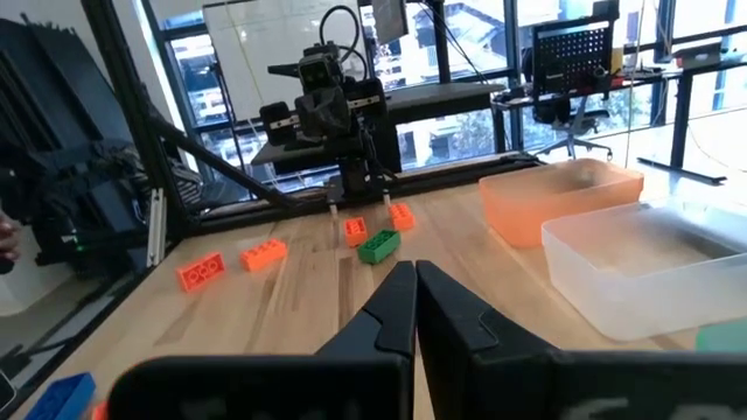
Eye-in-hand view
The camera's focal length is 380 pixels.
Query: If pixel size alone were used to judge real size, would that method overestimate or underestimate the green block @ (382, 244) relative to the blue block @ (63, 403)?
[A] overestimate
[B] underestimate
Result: B
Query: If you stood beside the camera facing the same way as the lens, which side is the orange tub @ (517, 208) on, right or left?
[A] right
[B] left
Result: A
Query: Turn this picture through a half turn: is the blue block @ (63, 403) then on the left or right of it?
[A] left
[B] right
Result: B
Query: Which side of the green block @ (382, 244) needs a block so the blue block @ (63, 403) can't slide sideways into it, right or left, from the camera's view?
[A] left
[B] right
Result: A
